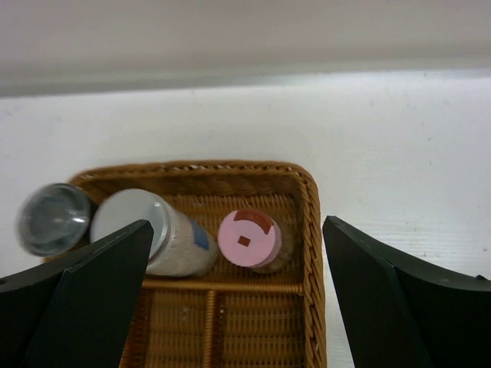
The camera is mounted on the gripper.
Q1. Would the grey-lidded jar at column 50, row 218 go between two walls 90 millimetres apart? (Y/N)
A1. Y

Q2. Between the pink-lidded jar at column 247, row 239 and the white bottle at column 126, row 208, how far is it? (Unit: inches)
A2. 4 inches

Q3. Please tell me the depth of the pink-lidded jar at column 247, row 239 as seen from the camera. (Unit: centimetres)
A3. 24 centimetres

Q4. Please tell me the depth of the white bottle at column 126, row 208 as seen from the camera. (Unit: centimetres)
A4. 22 centimetres

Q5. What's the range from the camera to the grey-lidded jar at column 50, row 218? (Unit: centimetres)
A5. 25 centimetres

